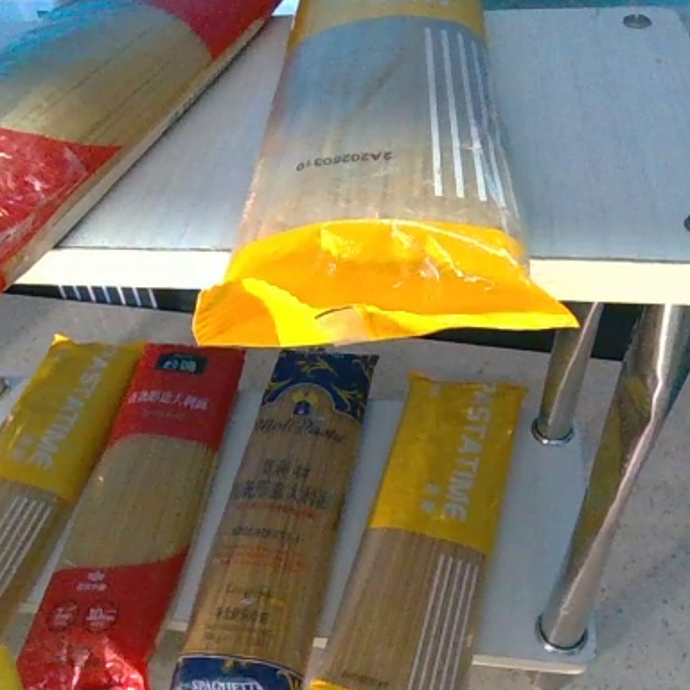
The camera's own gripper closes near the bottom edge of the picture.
(1) Estimate how far from the lens the outer yellow pack located at (13, 502) is. Round it. Say it as you would aloud.
Solution: Forty-eight centimetres.
(2) Identify whether the inner yellow pack located at (417, 575) is left or right of the gripper in the image.
Solution: Right.
(3) How much more forward travel do the fingers need to be level with the inner yellow pack located at (417, 575)? Round it. Say it as you would aloud.
Solution: Twenty-seven centimetres.
(4) How much lateral travel brings the tool tip in line with the outer yellow pack located at (13, 502)? Round it. Say it as you would aloud.
Solution: Left by twenty-four centimetres.
